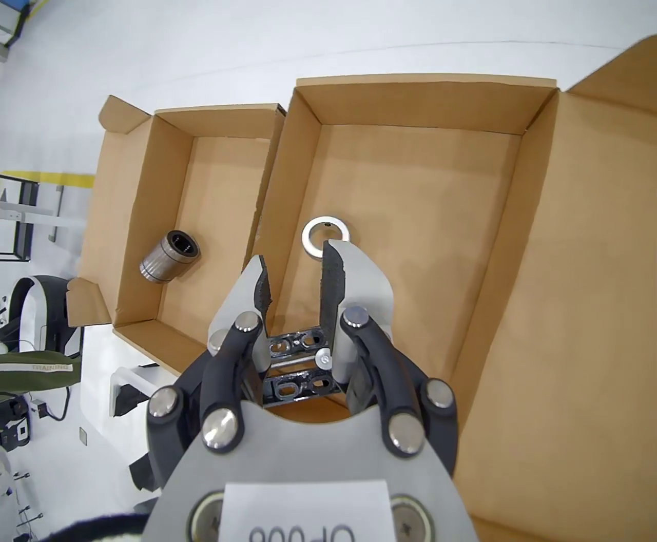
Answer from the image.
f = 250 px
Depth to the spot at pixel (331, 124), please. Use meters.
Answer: approx. 0.275 m
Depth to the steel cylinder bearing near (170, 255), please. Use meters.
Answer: approx. 0.322 m
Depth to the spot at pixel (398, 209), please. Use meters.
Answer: approx. 0.245 m
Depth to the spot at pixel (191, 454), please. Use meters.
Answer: approx. 0.052 m
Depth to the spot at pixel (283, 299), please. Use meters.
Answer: approx. 0.301 m
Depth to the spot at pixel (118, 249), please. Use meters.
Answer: approx. 0.367 m
